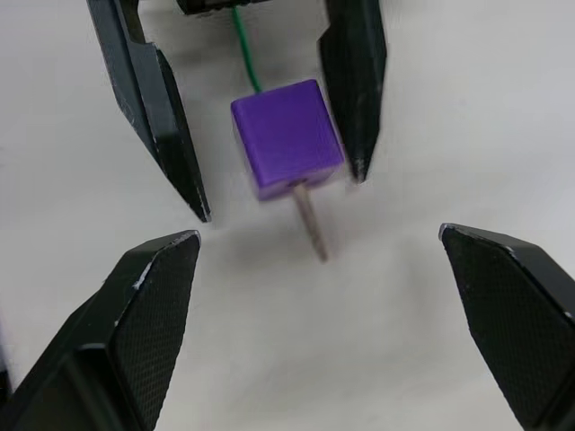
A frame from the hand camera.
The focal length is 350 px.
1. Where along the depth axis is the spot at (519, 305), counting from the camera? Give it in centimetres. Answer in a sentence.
The camera is separated from the spot at (519, 305) by 6.7 cm.
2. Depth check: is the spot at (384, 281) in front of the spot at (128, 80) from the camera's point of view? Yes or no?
no
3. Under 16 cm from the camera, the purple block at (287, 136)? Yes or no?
yes
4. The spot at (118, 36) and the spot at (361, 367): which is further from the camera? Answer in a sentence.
Between the spot at (118, 36) and the spot at (361, 367), the more distant from the lens is the spot at (361, 367).
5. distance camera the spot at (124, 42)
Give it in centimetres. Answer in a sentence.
The distance between the lens and the spot at (124, 42) is 9.8 cm.
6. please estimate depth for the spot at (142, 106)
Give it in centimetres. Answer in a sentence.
From the look of it, the spot at (142, 106) is 10.3 cm from the camera.
